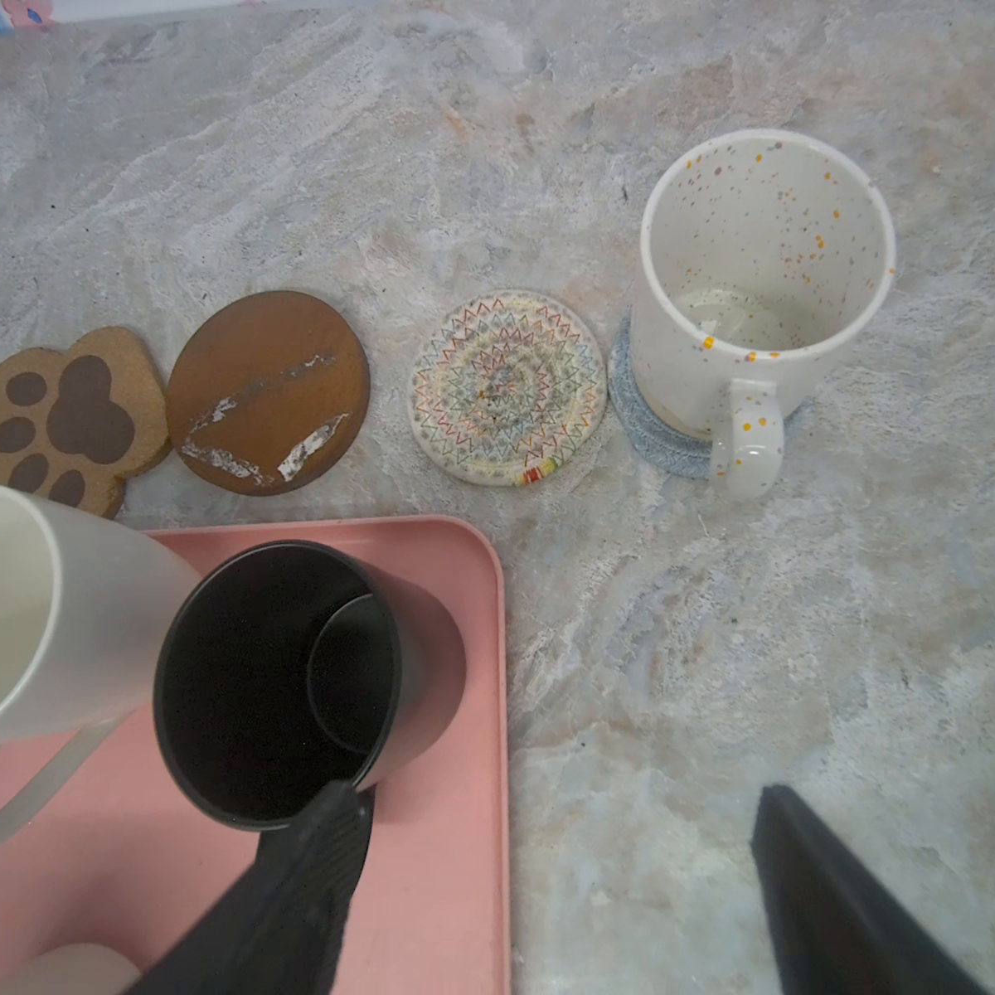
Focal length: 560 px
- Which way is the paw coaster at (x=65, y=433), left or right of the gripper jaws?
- left
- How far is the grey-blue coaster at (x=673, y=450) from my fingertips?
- approx. 21.2 centimetres
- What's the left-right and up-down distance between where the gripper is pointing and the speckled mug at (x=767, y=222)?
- right 8.8 centimetres, up 7.9 centimetres
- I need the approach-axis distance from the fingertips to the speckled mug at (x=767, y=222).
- approx. 21.1 centimetres
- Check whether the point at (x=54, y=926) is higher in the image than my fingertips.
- no
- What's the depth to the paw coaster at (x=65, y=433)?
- approx. 31.3 centimetres
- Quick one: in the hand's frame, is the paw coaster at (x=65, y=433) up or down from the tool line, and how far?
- down 2.2 centimetres
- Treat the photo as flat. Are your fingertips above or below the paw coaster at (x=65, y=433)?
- below
